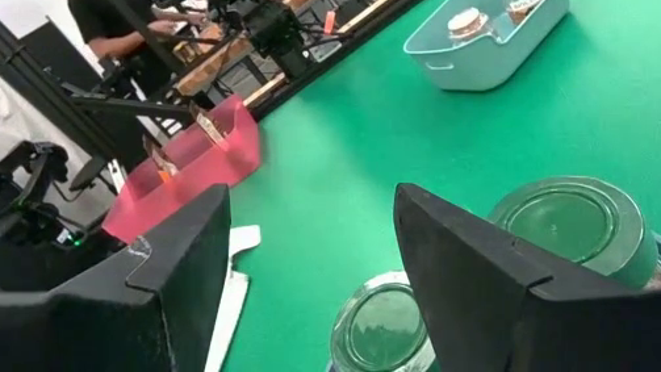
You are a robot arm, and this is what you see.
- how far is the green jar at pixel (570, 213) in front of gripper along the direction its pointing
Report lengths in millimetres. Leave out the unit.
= 18
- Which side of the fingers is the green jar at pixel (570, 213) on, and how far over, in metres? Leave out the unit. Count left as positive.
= -0.079
